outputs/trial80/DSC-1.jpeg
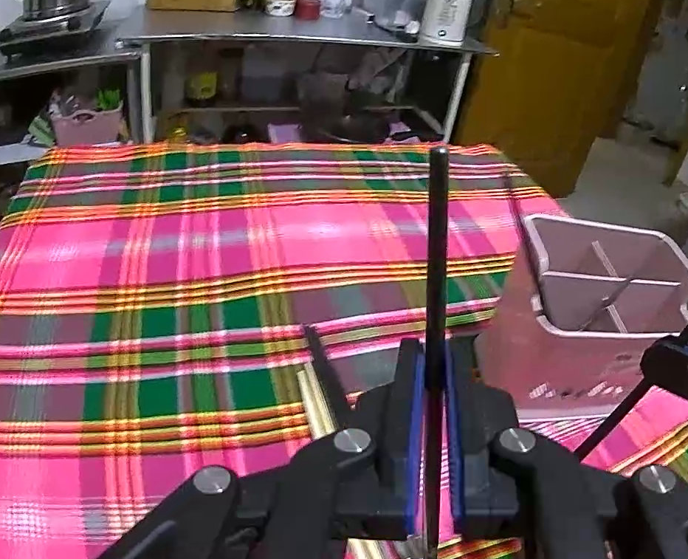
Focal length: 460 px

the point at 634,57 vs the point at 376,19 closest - The point at 376,19
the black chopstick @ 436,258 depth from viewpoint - 4.1 inches
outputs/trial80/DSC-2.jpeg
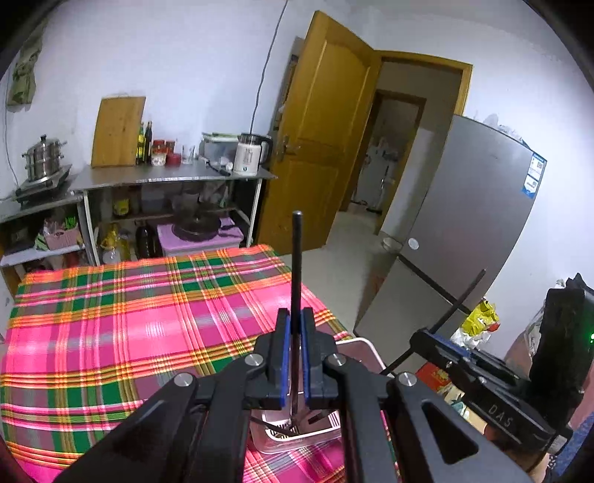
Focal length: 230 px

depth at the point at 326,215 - 80.3 inches
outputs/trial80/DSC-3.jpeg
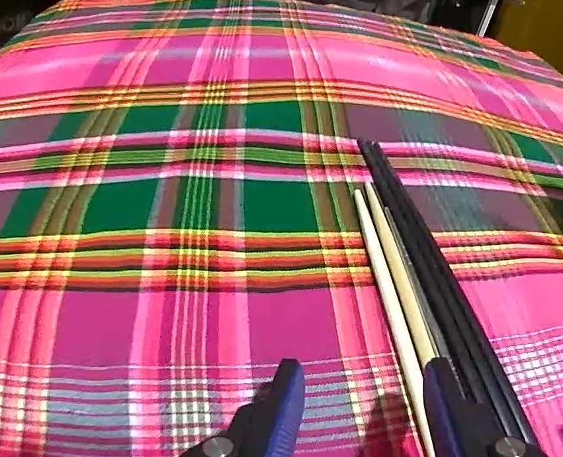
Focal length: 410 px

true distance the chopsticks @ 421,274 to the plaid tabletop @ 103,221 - 5.7 inches
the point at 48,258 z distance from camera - 6.3 inches
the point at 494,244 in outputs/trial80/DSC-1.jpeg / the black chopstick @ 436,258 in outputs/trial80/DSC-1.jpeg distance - 17.6 inches
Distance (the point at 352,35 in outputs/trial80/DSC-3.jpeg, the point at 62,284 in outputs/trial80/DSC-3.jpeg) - 14.4 inches
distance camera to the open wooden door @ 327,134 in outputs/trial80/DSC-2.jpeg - 59.0 inches
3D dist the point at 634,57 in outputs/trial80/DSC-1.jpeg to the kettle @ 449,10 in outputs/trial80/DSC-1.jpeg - 96.3 inches
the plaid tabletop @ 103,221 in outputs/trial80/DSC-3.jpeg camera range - 7.0 inches
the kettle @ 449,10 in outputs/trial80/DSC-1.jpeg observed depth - 46.3 inches
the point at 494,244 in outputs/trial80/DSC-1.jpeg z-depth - 20.5 inches
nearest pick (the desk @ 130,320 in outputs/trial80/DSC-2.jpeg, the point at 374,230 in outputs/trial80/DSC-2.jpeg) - The desk @ 130,320 in outputs/trial80/DSC-2.jpeg
